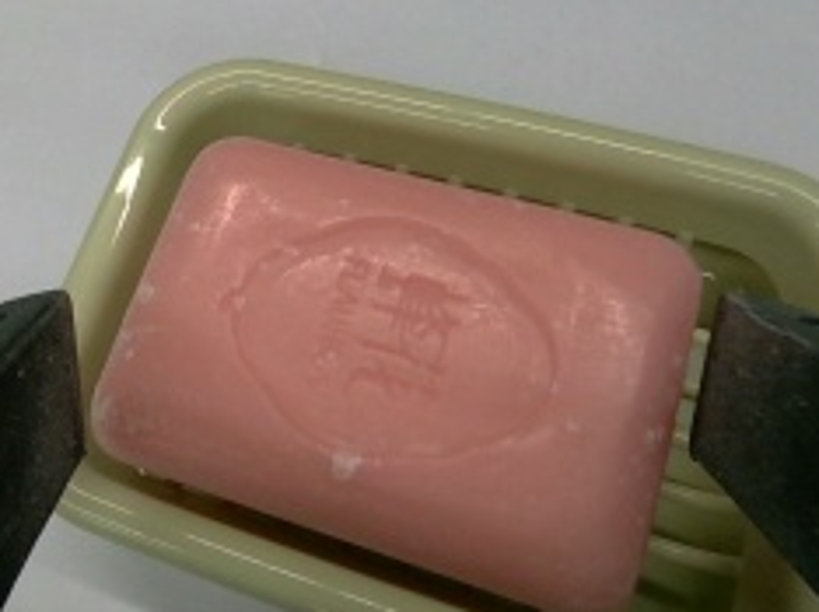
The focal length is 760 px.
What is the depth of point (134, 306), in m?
0.11
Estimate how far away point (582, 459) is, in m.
0.10
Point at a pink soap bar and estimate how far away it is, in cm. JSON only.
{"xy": [393, 368], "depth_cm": 10.1}
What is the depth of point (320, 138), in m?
0.14
